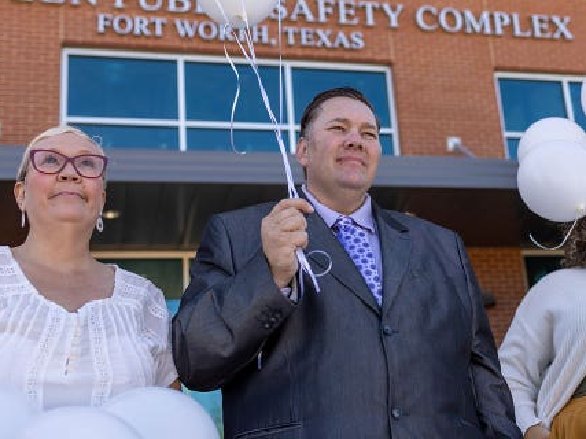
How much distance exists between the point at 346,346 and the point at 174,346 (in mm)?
520

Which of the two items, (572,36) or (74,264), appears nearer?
(74,264)

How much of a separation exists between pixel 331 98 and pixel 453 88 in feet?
24.5

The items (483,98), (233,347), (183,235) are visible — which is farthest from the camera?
(483,98)

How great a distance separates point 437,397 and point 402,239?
0.59 metres

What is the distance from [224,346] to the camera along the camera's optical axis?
94.8 inches

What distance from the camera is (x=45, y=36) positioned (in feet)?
30.8

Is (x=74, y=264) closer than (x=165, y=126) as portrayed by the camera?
Yes

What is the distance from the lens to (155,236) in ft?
28.3

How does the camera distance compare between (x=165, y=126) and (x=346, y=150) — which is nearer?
(x=346, y=150)

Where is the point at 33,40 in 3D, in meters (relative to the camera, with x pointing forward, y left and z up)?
(9.33, 2.84, 1.97)

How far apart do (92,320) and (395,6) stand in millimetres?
8653

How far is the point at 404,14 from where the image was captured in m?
10.5

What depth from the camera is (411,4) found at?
10544 mm

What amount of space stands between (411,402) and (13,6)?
826cm

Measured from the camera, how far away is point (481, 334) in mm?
2950

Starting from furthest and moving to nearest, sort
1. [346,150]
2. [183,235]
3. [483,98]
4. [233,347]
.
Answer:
1. [483,98]
2. [183,235]
3. [346,150]
4. [233,347]

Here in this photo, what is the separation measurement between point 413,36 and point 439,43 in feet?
1.15

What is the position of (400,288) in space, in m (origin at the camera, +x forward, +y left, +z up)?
(2.68, -0.35, -0.23)

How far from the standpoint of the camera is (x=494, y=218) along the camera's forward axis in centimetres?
861

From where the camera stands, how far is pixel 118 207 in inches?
303

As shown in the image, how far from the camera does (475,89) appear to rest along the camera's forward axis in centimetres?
1034

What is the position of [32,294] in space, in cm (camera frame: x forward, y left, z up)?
(259, 79, -23)
